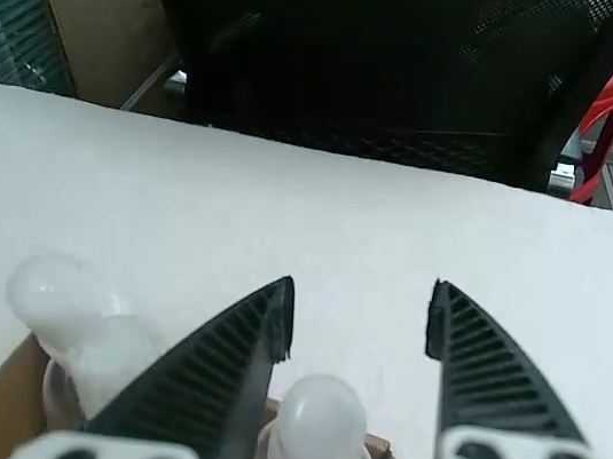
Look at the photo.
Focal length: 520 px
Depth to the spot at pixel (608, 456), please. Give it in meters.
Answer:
0.248m
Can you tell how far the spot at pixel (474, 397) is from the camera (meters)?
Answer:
0.091m
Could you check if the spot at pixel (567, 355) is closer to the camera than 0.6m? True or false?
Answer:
True
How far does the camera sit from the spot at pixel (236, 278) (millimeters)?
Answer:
317mm
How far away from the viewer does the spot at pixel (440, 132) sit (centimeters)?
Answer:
50.9cm
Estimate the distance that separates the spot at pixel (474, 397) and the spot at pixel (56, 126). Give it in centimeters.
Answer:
41.7cm
